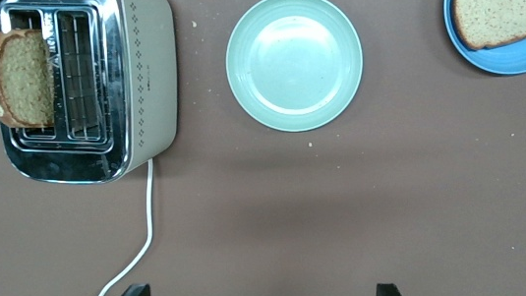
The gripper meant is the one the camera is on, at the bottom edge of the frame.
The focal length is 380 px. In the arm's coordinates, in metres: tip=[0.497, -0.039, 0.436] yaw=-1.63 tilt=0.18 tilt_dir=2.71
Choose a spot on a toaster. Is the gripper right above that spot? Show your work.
Toaster: pixel (105, 26)
Where the gripper would land: (300, 117)
Error right in the image ~ -0.200 m
Error up in the image ~ 0.130 m
Image right, in the arm's axes = (cos(yaw), sin(yaw)) = (cos(-1.63), sin(-1.63)) = (-0.059, -0.998)
Image up, in the arm's axes = (-sin(yaw), cos(yaw)) = (0.998, -0.059)
Move = error right * image right + error up * image up = -0.200 * (-0.059, -0.998) + 0.130 * (0.998, -0.059) = (0.142, 0.192) m
Goal = tip + move = (0.497, -0.039) + (0.142, 0.192) = (0.639, 0.153) m
Length of the move = sqrt(0.142**2 + 0.192**2) = 0.239 m
Lined up (within 0.02 m)? 0.239 >= 0.02, so no
